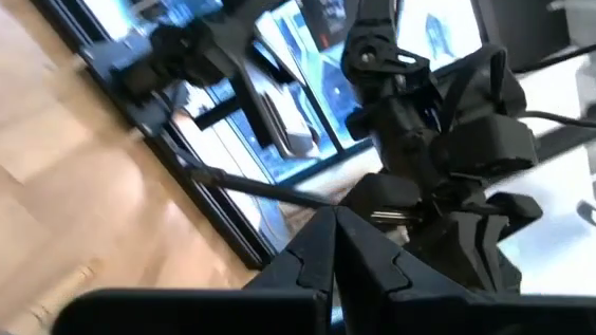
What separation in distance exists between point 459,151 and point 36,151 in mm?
362

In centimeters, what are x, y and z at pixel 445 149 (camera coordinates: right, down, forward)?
(11.4, -1.4, 26.4)

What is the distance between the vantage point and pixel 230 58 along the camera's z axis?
43.7 centimetres

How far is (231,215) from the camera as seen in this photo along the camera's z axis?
1.869 ft

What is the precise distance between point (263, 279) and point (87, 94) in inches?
17.18

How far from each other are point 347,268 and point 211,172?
17.31 inches

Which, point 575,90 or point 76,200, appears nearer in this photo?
point 76,200

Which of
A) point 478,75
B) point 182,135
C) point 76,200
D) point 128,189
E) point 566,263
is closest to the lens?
point 478,75

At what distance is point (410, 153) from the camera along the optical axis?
11.09 inches

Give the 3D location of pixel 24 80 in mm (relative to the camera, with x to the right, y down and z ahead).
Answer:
(-269, -85, 333)

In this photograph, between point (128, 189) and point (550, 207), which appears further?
point (550, 207)

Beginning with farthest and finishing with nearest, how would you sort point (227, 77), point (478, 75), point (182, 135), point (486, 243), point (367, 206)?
point (182, 135), point (227, 77), point (478, 75), point (486, 243), point (367, 206)

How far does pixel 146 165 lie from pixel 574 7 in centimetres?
351.5

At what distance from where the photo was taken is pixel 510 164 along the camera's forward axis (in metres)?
0.236

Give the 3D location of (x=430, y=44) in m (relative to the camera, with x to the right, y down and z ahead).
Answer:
(1.157, -1.070, 2.949)

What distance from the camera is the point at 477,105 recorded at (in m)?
0.297

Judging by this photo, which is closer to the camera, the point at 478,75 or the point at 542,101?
the point at 478,75

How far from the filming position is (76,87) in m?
0.396

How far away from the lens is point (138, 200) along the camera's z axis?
0.407 meters

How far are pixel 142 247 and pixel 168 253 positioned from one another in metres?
0.043

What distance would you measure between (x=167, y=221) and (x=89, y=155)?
12.4cm

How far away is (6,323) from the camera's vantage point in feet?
0.751

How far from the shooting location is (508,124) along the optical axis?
239 millimetres
